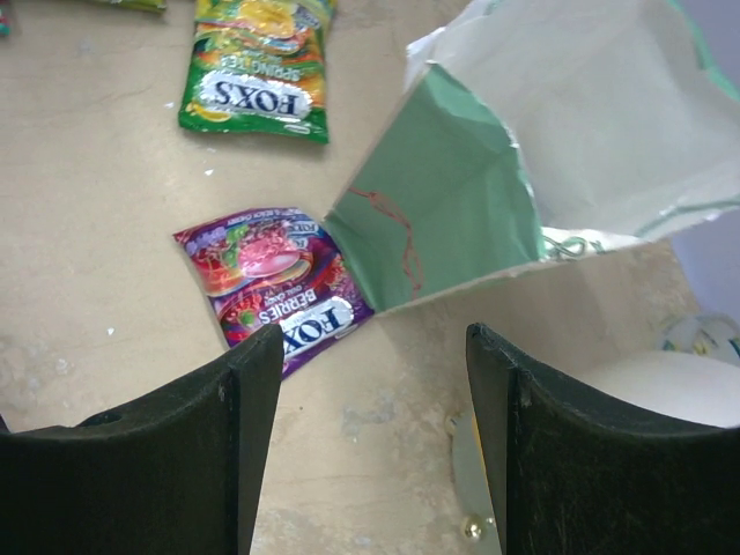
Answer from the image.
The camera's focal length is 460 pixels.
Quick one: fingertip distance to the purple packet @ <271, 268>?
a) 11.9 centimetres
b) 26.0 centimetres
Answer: b) 26.0 centimetres
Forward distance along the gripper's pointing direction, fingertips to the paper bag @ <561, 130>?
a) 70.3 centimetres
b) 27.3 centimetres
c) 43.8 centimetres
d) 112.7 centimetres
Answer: b) 27.3 centimetres
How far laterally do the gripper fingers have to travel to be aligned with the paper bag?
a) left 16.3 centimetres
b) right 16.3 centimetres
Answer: b) right 16.3 centimetres
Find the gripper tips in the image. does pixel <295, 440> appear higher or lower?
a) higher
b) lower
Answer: b) lower
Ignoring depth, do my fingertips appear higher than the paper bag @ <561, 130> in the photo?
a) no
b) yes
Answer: a) no
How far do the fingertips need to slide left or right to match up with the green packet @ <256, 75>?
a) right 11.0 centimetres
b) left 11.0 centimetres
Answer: b) left 11.0 centimetres
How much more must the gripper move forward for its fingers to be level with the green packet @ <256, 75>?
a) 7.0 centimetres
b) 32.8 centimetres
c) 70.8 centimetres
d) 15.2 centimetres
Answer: b) 32.8 centimetres
